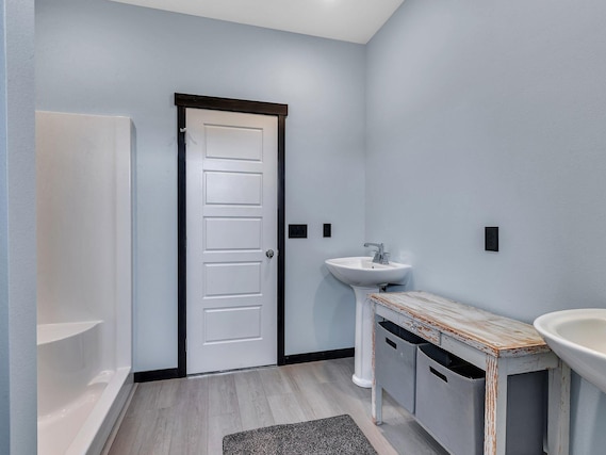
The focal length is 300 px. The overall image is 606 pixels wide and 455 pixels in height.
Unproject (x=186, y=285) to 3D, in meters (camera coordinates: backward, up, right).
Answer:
(-2.24, -0.43, -0.88)

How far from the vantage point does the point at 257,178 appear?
240cm

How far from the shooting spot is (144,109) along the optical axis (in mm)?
2143

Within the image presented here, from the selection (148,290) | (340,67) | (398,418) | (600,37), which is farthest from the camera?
(340,67)

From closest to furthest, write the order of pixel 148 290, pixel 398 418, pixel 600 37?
pixel 600 37 < pixel 398 418 < pixel 148 290

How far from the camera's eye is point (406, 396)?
154cm

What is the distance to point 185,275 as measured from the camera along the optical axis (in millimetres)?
2222

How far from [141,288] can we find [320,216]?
1.48 meters

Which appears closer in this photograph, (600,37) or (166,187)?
(600,37)

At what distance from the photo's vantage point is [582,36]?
45.3 inches

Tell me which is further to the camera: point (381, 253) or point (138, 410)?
point (381, 253)

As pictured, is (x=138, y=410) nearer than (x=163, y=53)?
Yes

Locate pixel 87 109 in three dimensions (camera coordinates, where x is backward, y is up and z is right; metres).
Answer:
(-2.03, 0.82, -1.49)

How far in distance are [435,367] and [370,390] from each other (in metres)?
0.93

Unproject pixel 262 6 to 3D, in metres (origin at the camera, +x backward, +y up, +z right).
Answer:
(-2.14, 1.57, -0.29)

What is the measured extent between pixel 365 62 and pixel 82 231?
2.59 metres

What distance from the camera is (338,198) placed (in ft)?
8.58

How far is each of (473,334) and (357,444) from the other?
0.90m

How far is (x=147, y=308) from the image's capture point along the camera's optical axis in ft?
7.09

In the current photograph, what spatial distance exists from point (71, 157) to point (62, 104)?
1.32ft

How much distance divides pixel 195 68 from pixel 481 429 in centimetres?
267

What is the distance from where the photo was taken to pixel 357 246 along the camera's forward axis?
2.66 metres

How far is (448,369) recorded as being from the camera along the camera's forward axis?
1303 mm
